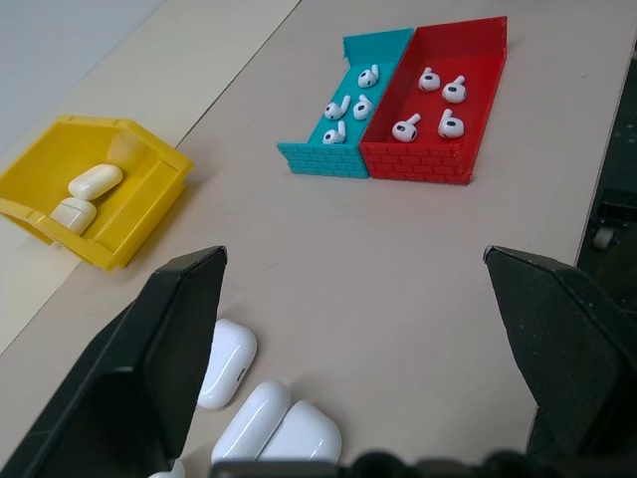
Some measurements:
farther item, pixel (x=245, y=167) vs pixel (x=181, y=433)	pixel (x=245, y=167)
distance pixel (x=181, y=433) to the red-and-blue tray at (x=398, y=111)	0.294m
front-most of pixel (x=163, y=190), pixel (x=621, y=79)	pixel (x=621, y=79)
depth to the red-and-blue tray at (x=398, y=111)	0.315m
